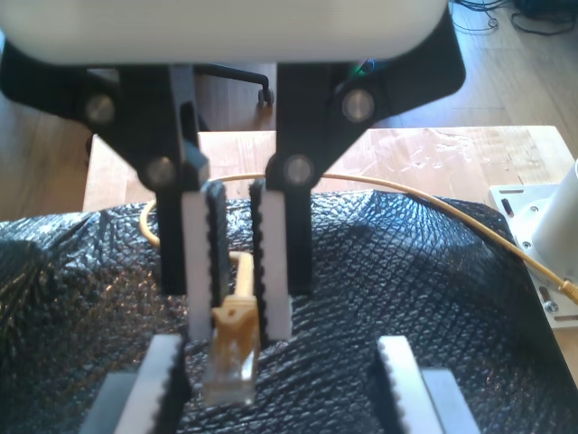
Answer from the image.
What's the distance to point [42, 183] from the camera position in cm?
155.2 cm.
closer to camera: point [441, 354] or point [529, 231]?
Point [441, 354].
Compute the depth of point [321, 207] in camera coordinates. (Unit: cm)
51.9 cm.
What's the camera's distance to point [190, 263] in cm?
13.6 cm.
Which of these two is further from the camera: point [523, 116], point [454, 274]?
Point [523, 116].
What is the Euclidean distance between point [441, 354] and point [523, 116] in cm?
175.0 cm.
